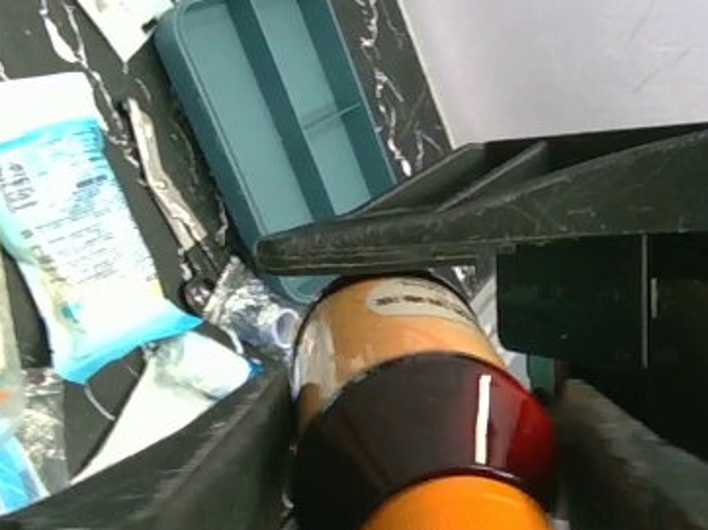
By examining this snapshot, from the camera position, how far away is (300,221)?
584 millimetres

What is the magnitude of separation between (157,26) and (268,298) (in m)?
0.187

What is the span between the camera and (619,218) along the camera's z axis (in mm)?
156

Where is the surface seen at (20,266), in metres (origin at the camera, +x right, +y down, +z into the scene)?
(-0.174, 0.001, 0.421)

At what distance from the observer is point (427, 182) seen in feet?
0.647

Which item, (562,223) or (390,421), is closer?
(390,421)

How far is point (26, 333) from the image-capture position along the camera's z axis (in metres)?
0.423

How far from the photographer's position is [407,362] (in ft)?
0.401

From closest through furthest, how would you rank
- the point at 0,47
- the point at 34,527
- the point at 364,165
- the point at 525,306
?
the point at 34,527
the point at 525,306
the point at 0,47
the point at 364,165

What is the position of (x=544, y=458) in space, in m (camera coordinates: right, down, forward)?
(0.030, 0.031, 0.118)

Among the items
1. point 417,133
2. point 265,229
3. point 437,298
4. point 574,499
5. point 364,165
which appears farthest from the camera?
point 417,133

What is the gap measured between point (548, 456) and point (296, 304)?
0.436 metres

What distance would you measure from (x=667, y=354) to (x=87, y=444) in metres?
0.355

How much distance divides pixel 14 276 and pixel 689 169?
1.207ft

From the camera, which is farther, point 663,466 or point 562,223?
point 562,223

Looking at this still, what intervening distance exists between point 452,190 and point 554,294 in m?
0.039

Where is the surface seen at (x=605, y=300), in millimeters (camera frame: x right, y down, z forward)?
(64, 9, 190)

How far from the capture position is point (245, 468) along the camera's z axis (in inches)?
4.24

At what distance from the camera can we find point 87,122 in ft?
1.464

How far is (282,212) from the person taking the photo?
1.870 feet

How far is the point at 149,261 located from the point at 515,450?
0.373m

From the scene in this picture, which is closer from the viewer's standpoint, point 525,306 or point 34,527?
point 34,527

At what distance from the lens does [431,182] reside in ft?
0.648
